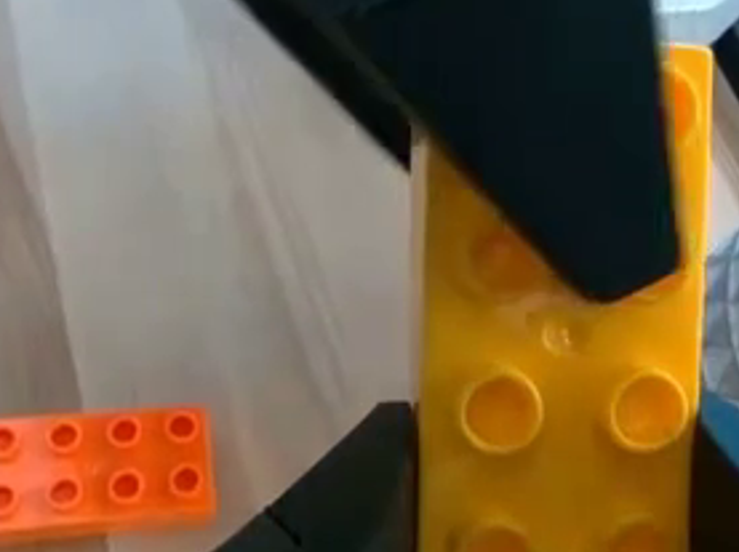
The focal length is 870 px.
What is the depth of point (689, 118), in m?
0.092
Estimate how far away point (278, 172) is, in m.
0.332
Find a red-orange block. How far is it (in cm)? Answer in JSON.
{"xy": [81, 473], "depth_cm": 24.1}
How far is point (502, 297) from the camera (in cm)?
9.1
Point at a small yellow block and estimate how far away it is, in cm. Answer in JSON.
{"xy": [561, 377], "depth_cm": 9.2}
